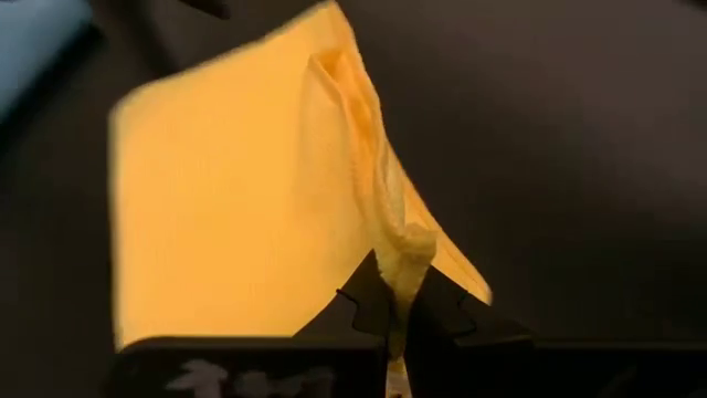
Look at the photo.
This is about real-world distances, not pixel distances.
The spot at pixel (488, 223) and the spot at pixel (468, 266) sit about 28mm from each other.
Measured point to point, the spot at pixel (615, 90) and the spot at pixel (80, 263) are 340mm apart.
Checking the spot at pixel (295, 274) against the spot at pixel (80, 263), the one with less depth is the spot at pixel (295, 274).
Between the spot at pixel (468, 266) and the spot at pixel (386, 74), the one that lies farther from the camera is the spot at pixel (386, 74).
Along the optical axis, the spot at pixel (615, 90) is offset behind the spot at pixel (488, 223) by 51mm.
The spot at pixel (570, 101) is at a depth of 236mm.
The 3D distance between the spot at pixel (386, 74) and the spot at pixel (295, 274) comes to 158mm.
